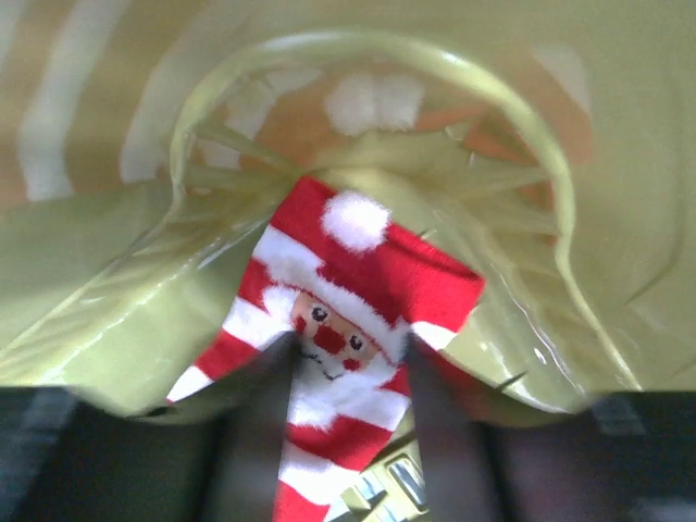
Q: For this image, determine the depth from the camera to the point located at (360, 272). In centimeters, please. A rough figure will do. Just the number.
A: 13
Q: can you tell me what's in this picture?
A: a gripper is at a festive santa sock with a fluffy pom-pom, against a shiny yellowish-green plastic surface.
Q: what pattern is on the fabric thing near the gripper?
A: it has red and white stripes with a santa face on it.
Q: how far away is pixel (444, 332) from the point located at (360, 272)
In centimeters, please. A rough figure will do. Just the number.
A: 3
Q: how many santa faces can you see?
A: there's just one santa face.
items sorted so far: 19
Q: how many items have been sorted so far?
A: 19 items
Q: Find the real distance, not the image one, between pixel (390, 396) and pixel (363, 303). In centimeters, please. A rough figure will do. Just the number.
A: 3
